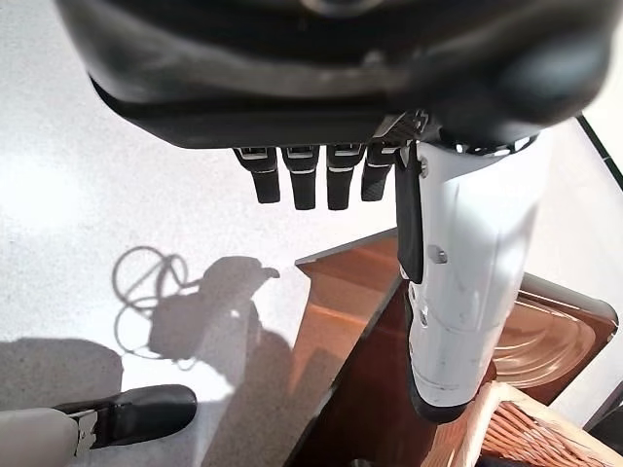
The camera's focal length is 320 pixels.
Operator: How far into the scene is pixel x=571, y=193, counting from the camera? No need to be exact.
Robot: 114 cm
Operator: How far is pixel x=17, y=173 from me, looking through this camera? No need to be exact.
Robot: 48 cm
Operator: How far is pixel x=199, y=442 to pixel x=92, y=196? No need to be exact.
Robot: 42 cm
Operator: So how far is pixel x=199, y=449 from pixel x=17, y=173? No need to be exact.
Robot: 50 cm
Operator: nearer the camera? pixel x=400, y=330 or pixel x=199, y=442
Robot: Pixel x=400, y=330
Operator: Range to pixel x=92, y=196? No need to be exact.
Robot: 51 cm
